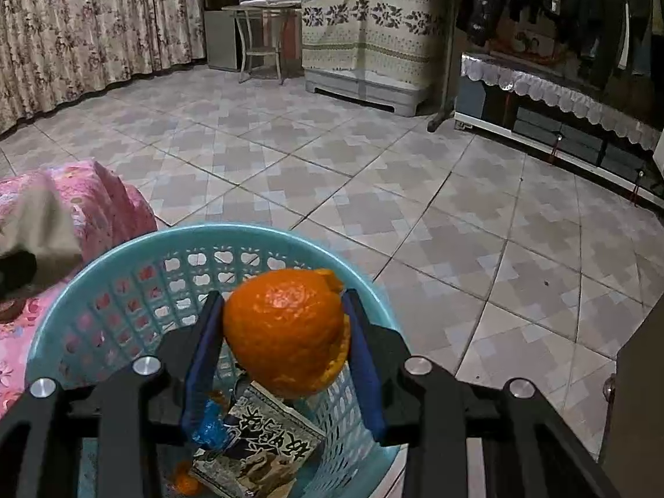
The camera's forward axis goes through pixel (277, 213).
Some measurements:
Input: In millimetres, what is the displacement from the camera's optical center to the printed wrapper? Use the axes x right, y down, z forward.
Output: (-18, 230, 268)
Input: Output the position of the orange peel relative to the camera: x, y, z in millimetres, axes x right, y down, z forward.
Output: (2, 36, 94)
